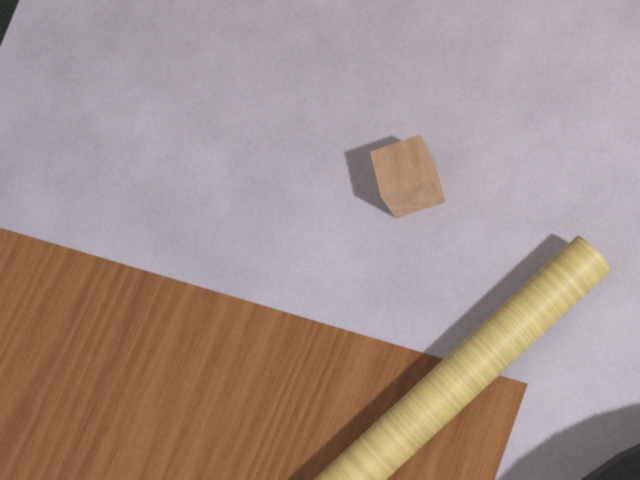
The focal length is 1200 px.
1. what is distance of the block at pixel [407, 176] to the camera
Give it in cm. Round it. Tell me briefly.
66 cm.
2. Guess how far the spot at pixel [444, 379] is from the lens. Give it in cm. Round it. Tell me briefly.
61 cm from the camera.
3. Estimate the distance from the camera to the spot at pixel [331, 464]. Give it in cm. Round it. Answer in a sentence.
Its depth is about 61 cm.
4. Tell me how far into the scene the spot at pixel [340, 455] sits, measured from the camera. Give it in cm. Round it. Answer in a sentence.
I'd say 62 cm.
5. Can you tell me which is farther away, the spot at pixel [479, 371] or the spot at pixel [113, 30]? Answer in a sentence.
It's the spot at pixel [113, 30].
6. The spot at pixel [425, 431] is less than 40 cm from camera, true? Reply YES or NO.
NO
